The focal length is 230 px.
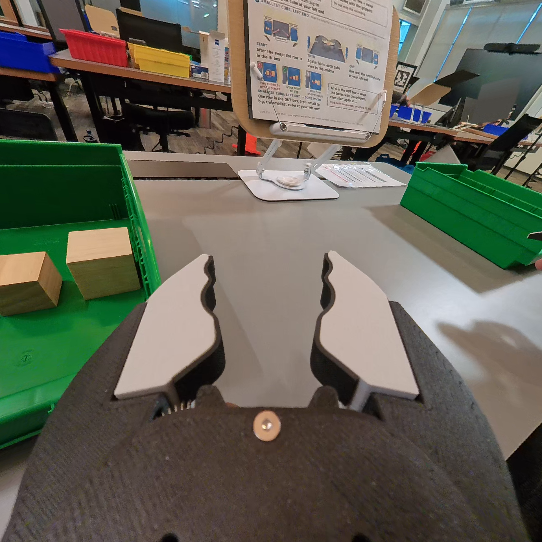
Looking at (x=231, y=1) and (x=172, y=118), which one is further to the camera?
(x=172, y=118)

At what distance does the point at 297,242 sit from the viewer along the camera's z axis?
385 millimetres

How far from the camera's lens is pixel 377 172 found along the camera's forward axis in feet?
2.614

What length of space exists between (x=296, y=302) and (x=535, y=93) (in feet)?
24.412

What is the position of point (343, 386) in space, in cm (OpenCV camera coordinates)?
(2.1, 3.4, 6.7)

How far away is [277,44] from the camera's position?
1.145 ft

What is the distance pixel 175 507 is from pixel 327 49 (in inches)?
21.57

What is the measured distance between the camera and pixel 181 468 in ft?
0.144

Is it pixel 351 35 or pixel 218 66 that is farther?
pixel 218 66

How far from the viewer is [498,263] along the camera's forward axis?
437 millimetres

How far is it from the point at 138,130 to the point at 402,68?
10.456 ft

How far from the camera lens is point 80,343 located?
0.200 metres

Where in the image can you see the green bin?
(137, 234)

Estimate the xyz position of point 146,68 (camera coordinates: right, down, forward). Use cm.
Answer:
(-71.2, -115.6, 129.6)

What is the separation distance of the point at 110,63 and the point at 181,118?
0.584m

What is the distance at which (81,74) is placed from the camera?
1.258 meters

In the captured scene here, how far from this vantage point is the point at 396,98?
7.929 ft

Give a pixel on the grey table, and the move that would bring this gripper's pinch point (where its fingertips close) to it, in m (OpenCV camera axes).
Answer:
(264,228), offset (-0.011, -0.064, 0.255)

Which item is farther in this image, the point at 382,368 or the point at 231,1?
the point at 231,1
